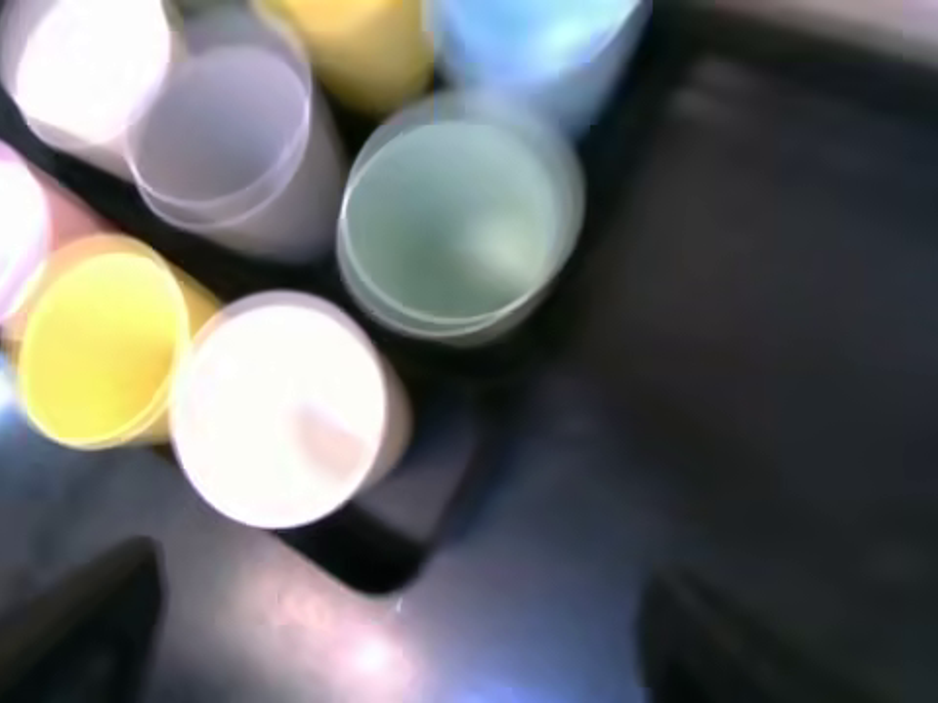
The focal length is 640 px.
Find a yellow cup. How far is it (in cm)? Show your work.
Position in the image: (114, 315)
Edge pixels: (63, 444), (141, 244)
Span in pixels = √((141 − 63)² + (444 − 244)²) = 215 px
Actual span ≈ 7.4 cm
Depth = focal length × actual span / span in pixels = 640 × 7.4 / 215 = 22.0 cm
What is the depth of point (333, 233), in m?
0.275
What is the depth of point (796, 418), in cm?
25.8
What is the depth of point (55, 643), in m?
0.070
